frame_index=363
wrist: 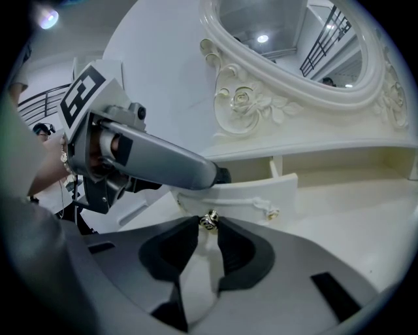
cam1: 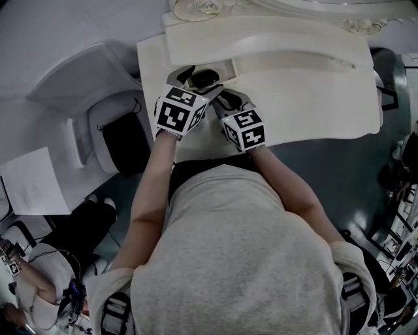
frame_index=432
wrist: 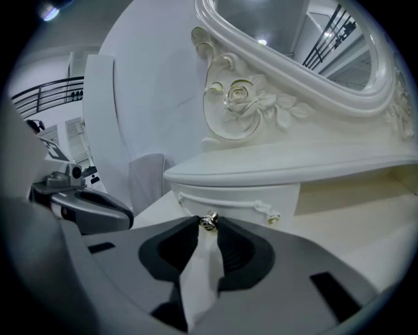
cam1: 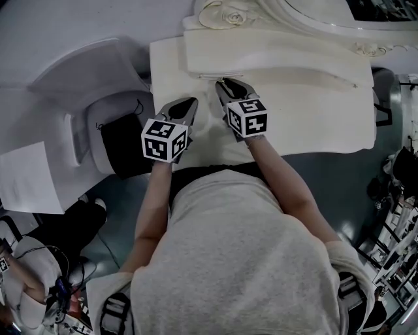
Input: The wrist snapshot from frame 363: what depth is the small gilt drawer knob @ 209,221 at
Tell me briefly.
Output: Measured from the camera, the small gilt drawer knob @ 209,221 is 4.1 in away.
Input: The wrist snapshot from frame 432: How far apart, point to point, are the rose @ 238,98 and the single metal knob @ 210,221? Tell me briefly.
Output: The 3D distance between the rose @ 238,98 and the single metal knob @ 210,221 comes to 7.6 in.
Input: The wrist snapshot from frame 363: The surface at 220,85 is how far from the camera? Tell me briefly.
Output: The surface at 220,85 lies at roughly 8.5 in from the camera.
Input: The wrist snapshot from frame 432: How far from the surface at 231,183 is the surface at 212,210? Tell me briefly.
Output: distance from the surface at 212,210 to the surface at 231,183 is roughly 2.0 in
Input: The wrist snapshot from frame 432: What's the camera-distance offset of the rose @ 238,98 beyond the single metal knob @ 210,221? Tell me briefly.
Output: The front-to-back separation from the single metal knob @ 210,221 back to the rose @ 238,98 is 1.7 in.
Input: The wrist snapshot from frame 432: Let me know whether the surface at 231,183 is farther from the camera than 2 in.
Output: Yes
